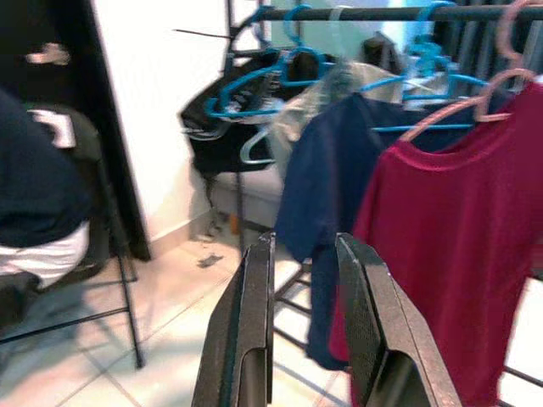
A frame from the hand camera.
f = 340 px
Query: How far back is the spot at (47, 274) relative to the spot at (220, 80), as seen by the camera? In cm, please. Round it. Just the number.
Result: 15
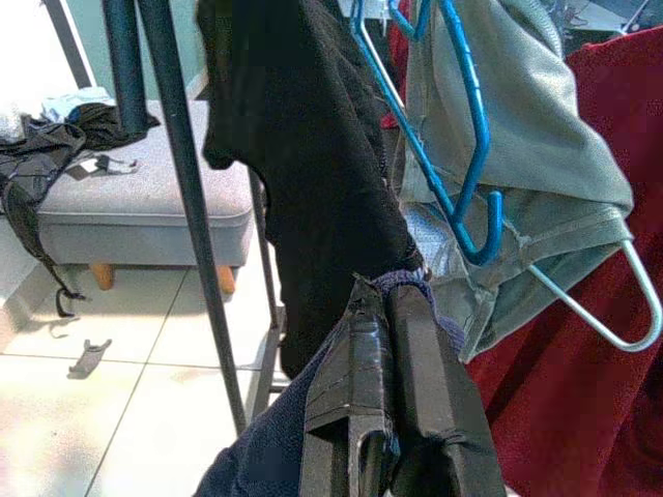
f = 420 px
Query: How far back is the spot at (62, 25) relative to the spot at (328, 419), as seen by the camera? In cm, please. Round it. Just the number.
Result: 107
